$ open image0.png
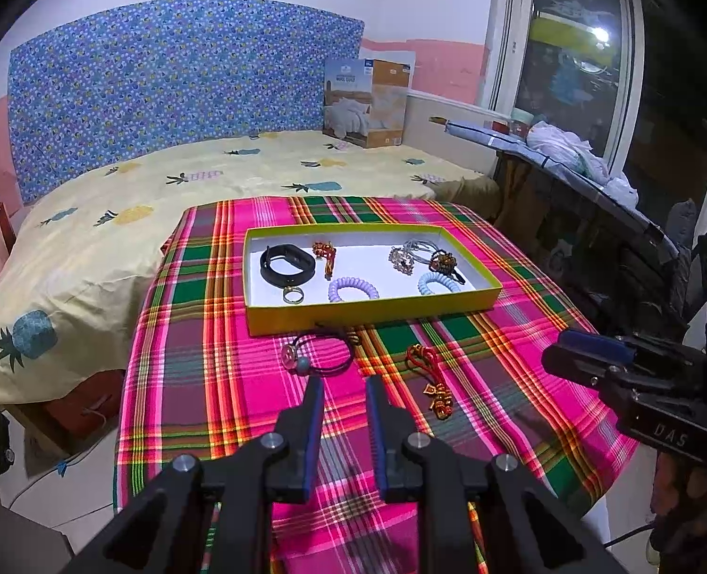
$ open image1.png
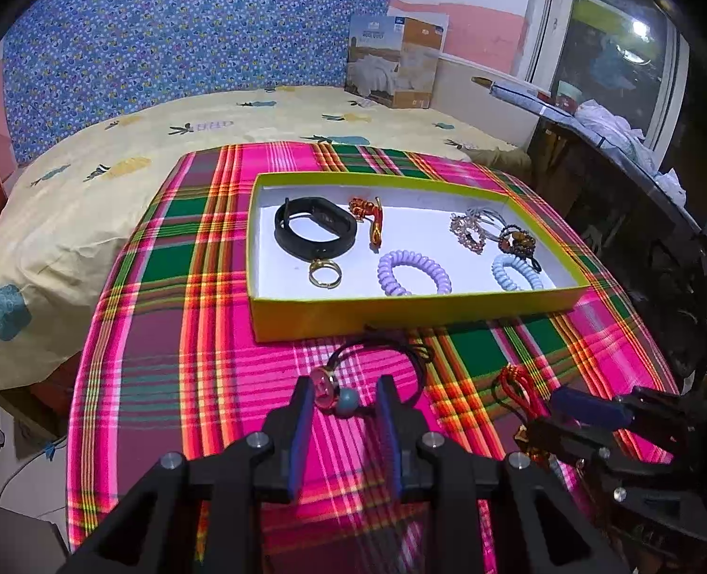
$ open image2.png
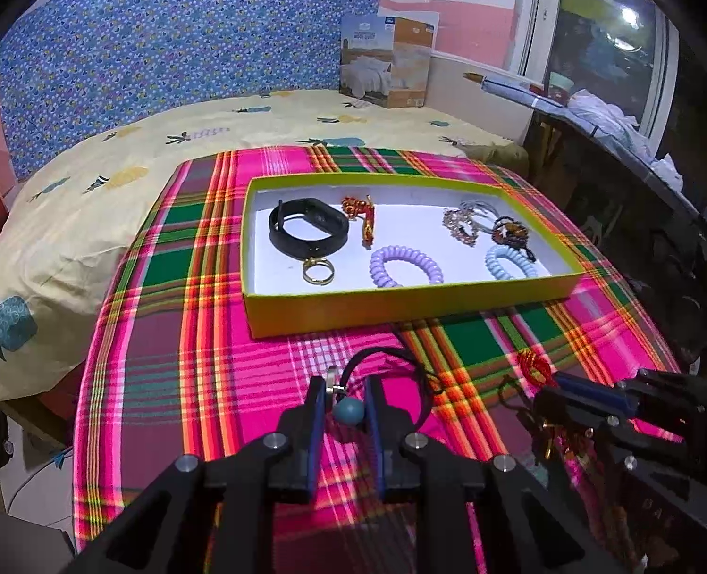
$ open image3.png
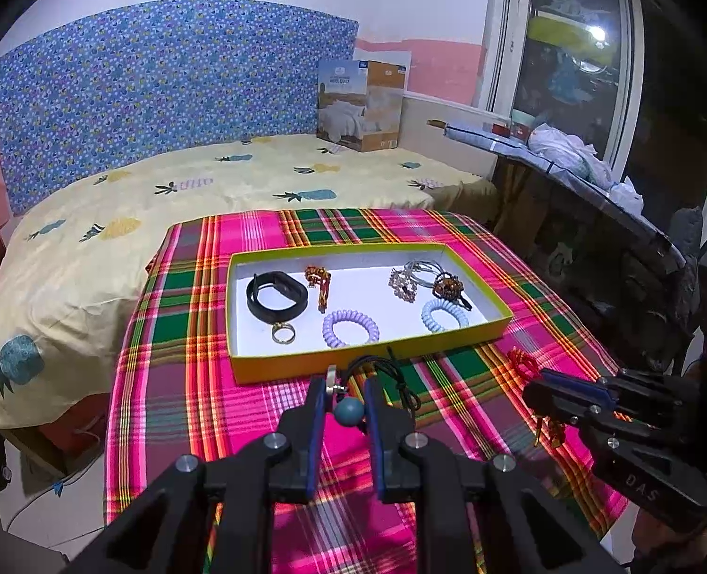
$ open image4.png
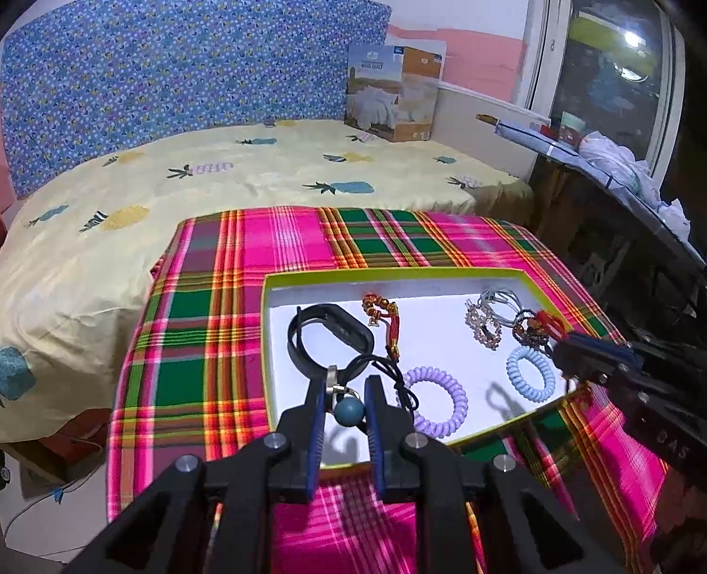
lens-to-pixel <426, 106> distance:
1.26 m
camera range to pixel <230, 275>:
0.26 m
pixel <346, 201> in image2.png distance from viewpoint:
0.26 m
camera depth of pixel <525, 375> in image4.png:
0.22 m
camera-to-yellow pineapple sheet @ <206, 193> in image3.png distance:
0.72 m
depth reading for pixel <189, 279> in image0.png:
0.29 m
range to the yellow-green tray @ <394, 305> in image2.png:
0.16 m
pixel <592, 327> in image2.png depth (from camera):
0.20 m
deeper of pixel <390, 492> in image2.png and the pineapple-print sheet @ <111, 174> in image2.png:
The pineapple-print sheet @ <111, 174> in image2.png
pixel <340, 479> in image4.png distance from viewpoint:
0.14 m
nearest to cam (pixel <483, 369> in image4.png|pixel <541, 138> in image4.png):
Pixel <483, 369> in image4.png
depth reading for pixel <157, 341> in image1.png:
0.13 m
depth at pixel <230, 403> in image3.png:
0.19 m
